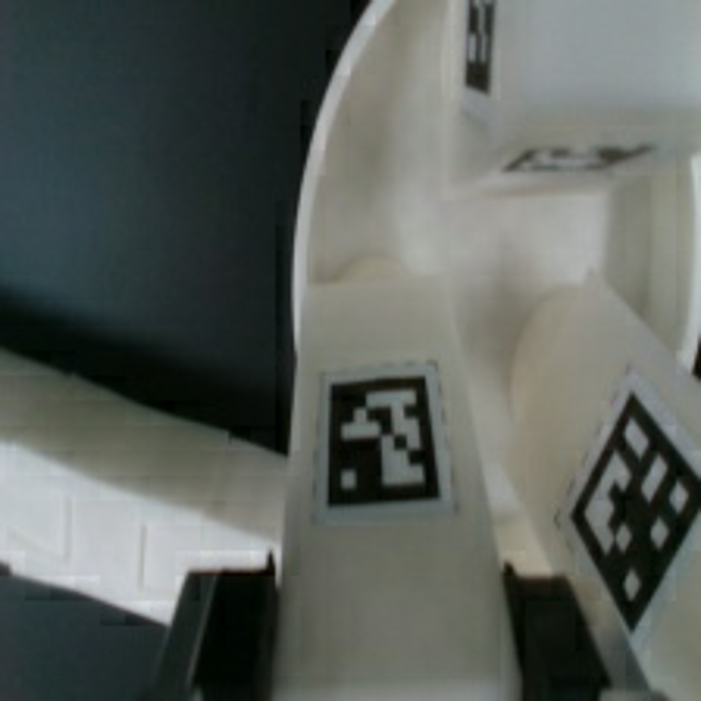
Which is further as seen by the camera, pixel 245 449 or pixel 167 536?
pixel 245 449

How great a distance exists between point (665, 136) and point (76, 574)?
0.483 feet

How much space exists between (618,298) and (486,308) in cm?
4.0

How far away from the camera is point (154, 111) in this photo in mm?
145

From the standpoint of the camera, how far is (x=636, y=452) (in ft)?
0.323

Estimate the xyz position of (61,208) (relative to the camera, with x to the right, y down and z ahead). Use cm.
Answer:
(-8.9, -2.3, 15.0)

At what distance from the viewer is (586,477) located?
106mm

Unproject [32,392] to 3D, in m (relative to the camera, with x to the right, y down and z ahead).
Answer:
(-0.095, 0.008, 0.146)

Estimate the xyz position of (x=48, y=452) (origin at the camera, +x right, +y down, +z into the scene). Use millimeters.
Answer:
(-82, 16, 133)

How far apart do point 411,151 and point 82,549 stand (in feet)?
0.357

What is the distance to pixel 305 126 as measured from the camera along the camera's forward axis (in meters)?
0.145

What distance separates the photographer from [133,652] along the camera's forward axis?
17.6cm

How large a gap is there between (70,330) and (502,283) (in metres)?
0.133

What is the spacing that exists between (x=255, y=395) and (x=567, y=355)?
0.306 ft

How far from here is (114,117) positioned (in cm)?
14.5

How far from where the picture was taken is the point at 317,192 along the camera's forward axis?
0.128 m

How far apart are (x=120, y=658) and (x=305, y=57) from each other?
0.439 feet

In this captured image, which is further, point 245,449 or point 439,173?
point 245,449

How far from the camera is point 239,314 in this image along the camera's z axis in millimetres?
155

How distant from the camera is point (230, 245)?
0.497ft
